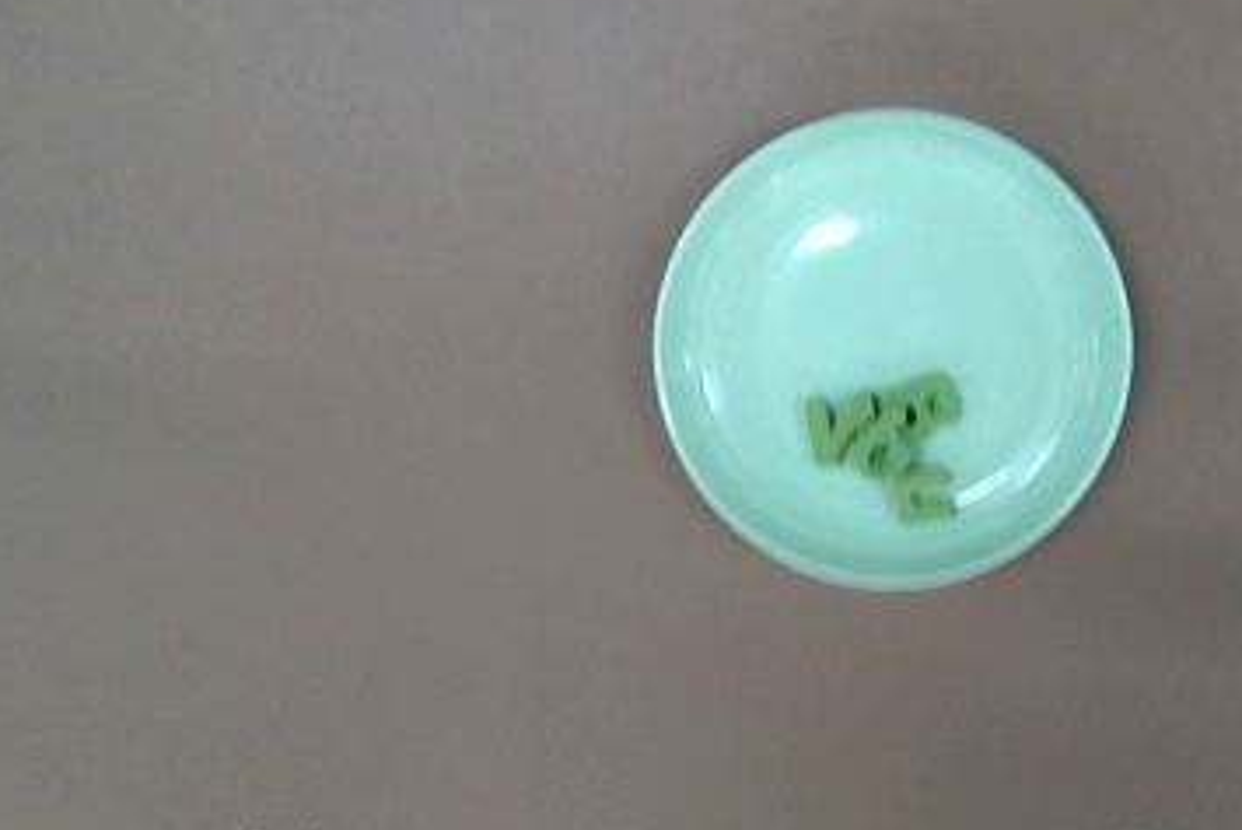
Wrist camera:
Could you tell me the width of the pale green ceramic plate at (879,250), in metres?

The pale green ceramic plate at (879,250) has a width of 0.199 meters.

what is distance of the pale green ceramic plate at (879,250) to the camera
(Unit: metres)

Looking through the camera, the pale green ceramic plate at (879,250) is about 0.582 meters away.

